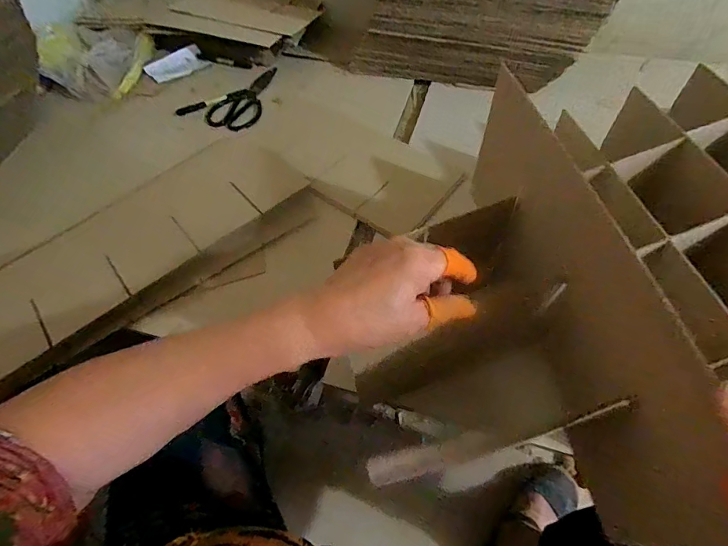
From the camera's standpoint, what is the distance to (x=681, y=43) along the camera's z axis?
71.4cm

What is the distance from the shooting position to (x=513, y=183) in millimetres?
373

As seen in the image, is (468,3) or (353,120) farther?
(353,120)

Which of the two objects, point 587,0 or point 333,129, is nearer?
point 587,0

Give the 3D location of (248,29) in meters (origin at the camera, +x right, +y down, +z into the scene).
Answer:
(-0.293, -0.619, 0.999)

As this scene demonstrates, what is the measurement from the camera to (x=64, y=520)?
9.28 inches

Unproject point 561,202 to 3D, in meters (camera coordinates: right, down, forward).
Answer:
(0.182, -0.065, 0.363)

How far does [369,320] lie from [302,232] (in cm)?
35.9

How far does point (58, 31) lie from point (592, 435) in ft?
3.261

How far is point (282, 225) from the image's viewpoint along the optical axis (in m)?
0.570

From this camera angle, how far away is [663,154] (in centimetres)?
41.1

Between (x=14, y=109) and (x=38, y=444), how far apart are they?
616 millimetres

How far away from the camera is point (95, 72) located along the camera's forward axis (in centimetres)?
71.9

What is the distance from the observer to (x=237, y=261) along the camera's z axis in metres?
0.550

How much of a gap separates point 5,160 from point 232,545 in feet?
2.350

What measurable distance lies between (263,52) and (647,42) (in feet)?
2.430

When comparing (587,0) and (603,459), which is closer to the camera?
(603,459)

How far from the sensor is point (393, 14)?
0.670 m

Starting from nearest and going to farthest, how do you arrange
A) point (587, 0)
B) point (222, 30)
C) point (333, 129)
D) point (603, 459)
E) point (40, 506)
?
point (40, 506) < point (603, 459) < point (587, 0) < point (333, 129) < point (222, 30)

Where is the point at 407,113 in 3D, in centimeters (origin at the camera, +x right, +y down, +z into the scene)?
(8.1, -29.7, 73.4)

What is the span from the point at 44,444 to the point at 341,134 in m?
0.633

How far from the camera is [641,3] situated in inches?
28.08

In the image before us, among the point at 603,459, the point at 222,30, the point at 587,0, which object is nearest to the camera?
the point at 603,459
